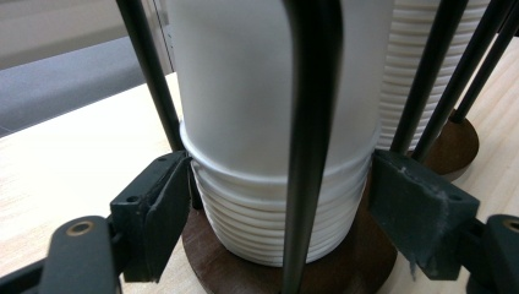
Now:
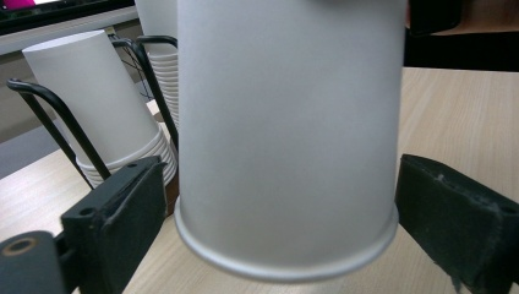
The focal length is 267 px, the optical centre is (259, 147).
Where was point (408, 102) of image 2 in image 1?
out of view
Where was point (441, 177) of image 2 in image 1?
on the gripper
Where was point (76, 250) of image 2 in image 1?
on the gripper
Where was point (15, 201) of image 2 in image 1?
[59, 171]
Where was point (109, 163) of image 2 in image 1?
hidden
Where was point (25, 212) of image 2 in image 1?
[72, 201]
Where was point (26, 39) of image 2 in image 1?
out of view
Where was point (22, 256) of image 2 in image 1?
on the gripper
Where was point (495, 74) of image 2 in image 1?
out of view
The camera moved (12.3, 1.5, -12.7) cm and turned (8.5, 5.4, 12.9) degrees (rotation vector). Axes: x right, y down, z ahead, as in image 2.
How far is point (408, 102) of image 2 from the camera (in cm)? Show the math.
Same point in image 1: out of view, so can't triangulate
Depth by eye ~ 32.1 cm
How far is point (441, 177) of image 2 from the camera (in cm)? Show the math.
Same point in image 1: it moves with the camera, so can't triangulate
Depth by eye ~ 8.5 cm
